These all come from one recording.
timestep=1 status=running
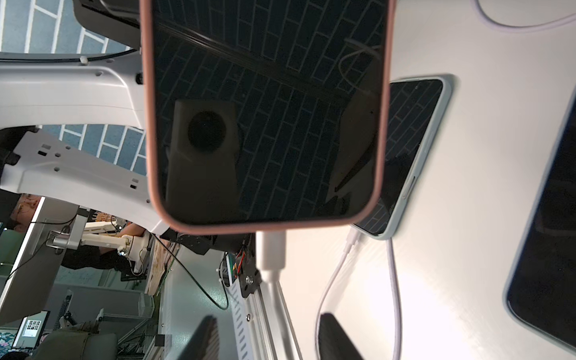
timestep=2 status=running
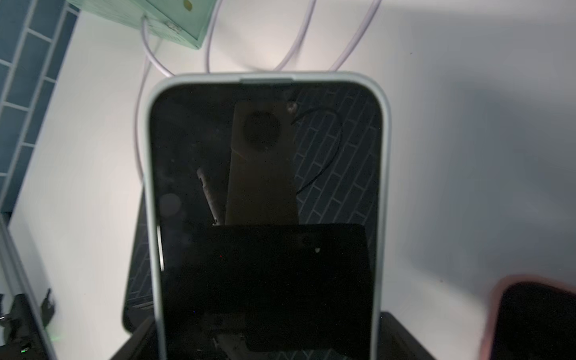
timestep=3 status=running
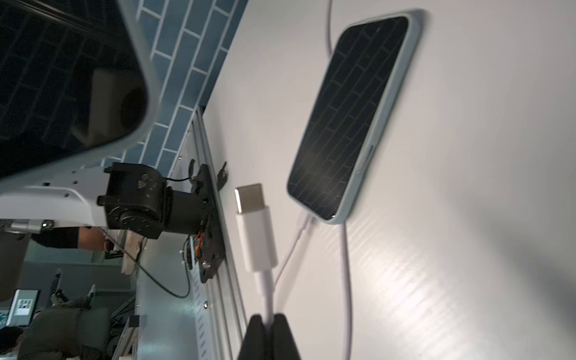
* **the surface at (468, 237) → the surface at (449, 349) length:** 52mm
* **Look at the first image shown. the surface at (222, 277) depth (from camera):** 500mm
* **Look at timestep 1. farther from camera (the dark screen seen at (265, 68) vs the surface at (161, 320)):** the surface at (161, 320)
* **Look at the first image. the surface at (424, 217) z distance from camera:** 243mm
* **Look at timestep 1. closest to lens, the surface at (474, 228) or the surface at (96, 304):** the surface at (474, 228)
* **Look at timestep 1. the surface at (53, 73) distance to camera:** 207mm
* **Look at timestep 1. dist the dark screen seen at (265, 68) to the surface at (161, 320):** 846mm
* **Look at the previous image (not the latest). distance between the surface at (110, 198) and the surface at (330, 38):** 285mm
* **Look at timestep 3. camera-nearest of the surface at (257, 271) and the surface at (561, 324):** the surface at (257, 271)
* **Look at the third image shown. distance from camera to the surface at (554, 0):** 139mm
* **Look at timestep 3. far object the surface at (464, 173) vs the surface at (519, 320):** the surface at (464, 173)
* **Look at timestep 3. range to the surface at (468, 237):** 148mm
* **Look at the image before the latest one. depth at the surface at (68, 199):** 343mm
